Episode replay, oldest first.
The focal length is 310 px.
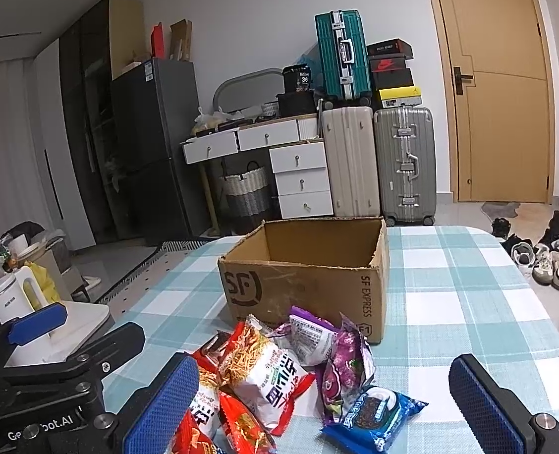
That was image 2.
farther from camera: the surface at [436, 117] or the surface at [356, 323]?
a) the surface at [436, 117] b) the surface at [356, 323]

a)

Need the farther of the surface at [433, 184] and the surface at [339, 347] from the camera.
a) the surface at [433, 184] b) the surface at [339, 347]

a)

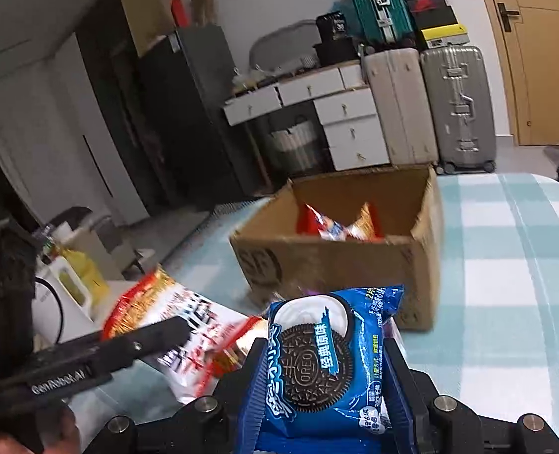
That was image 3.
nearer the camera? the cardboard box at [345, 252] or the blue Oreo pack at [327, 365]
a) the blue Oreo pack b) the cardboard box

a)

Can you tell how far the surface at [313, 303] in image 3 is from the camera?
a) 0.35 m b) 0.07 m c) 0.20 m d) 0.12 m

d)

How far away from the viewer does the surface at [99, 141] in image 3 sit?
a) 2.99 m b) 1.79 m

a)

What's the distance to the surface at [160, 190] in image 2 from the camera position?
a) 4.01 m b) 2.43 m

b)

